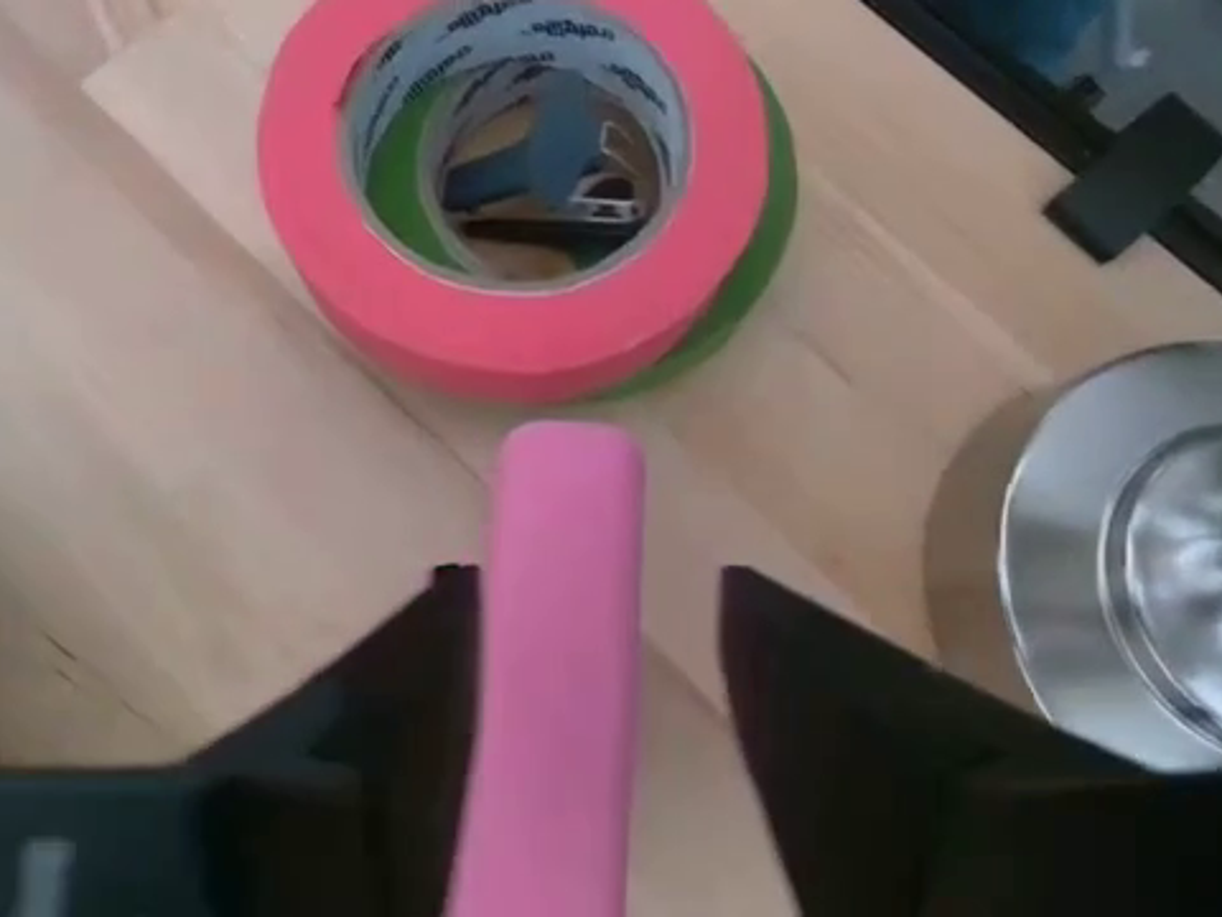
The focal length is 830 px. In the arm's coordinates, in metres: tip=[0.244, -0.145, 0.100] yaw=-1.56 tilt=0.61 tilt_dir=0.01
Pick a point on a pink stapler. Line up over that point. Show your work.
Pink stapler: pixel (551, 635)
Going straight down, the gripper lands at: (593, 627)
Error right in the picture ≈ -0.007 m
Error up in the picture ≈ -0.002 m
Picture right, in the arm's axes = (cos(yaw), sin(yaw)) = (cos(-1.56), sin(-1.56)) = (0.011, -1.000)
Picture up, in the arm's axes = (-sin(yaw), cos(yaw)) = (1.000, 0.011)
Move = error right × picture right + error up × picture up = -0.007 × (0.011, -1.000) + (-0.002) × (1.000, 0.011) = (-0.002, 0.007) m
Target = tip + move = (0.244, -0.145) + (-0.002, 0.007) = (0.242, -0.138) m
Length of the move = √((-0.002)² + 0.007²) = 0.007 m
Lined up to begin with (within 0.02 m)? 0.007 < 0.02, so yes
